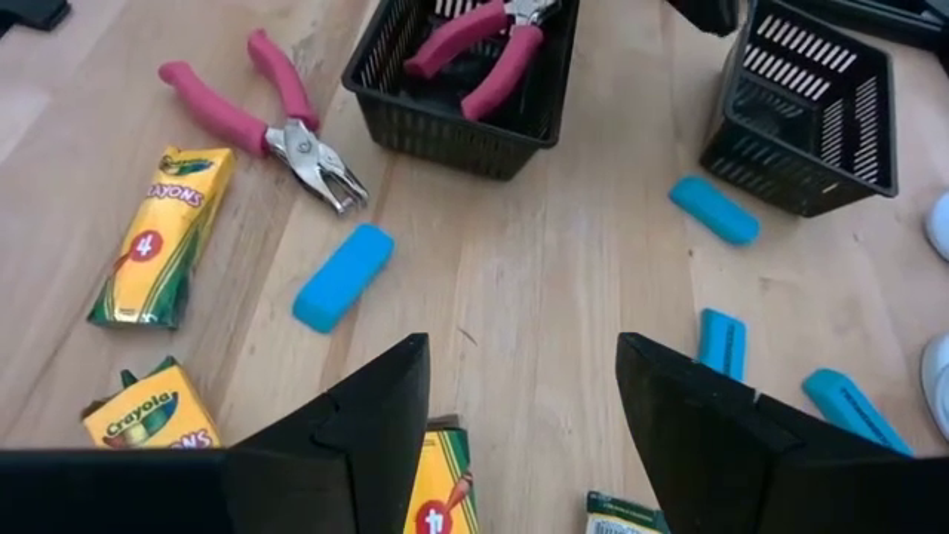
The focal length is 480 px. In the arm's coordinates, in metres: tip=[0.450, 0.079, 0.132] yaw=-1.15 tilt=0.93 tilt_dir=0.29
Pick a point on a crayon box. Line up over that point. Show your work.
Crayon box: at (432, 511)
Spot straight below the gripper: (457, 449)
Gap right in the picture ≈ -0.009 m
Gap up in the picture ≈ -0.023 m
Picture right, in the arm's axes = (cos(yaw), sin(yaw)) = (cos(-1.15), sin(-1.15)) = (0.408, -0.913)
Picture up, in the arm's axes = (-sin(yaw), cos(yaw)) = (0.913, 0.408)
Move = gap right · picture right + gap up · picture up = -0.009 · (0.408, -0.913) + (-0.023) · (0.913, 0.408) = (-0.025, -0.001) m
Goal = tip + move = (0.450, 0.079) + (-0.025, -0.001) = (0.425, 0.078) m
Length of the move = √((-0.025)² + (-0.001)²) = 0.025 m
Lined up before the move (within 0.02 m)? 0.025 ≥ 0.02, so no
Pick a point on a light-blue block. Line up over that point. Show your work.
Light-blue block: at (341, 278)
Spot straight below the gripper: (457, 449)
Gap right in the picture ≈ -0.059 m
Gap up in the picture ≈ 0.077 m
Picture right, in the arm's axes = (cos(yaw), sin(yaw)) = (cos(-1.15), sin(-1.15)) = (0.408, -0.913)
Picture up, in the arm's axes = (-sin(yaw), cos(yaw)) = (0.913, 0.408)
Move = gap right · picture right + gap up · picture up = -0.059 · (0.408, -0.913) + 0.077 · (0.913, 0.408) = (0.046, 0.085) m
Goal = tip + move = (0.450, 0.079) + (0.046, 0.085) = (0.496, 0.164) m
Length of the move = √(0.046² + 0.085²) = 0.097 m
Lined up before the move (within 0.02 m)? 0.097 ≥ 0.02, so no
